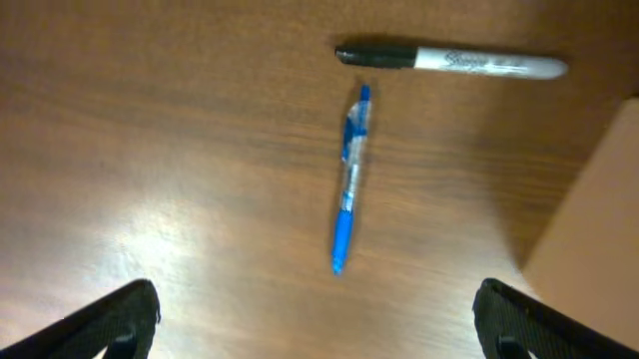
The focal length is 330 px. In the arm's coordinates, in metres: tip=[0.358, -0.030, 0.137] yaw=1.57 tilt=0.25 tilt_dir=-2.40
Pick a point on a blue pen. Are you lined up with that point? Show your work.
Blue pen: pixel (347, 199)
Where the gripper would land: (353, 173)
Offset right in the image ~ -0.003 m
Offset up in the image ~ -0.020 m
Image right, in the arm's axes = (cos(yaw), sin(yaw)) = (cos(1.57), sin(1.57)) = (0.001, 1.000)
Image up, in the arm's axes = (-sin(yaw), cos(yaw)) = (-1.000, 0.001)
Move = offset right * image right + offset up * image up = -0.003 * (0.001, 1.000) + (-0.020) * (-1.000, 0.001) = (0.020, -0.003) m
Target = tip + move = (0.358, -0.030) + (0.020, -0.003) = (0.378, -0.033) m
Length of the move = sqrt(0.020**2 + (-0.003)**2) = 0.02022 m
Lined up (within 0.02 m)? 0.02022 >= 0.02, so no
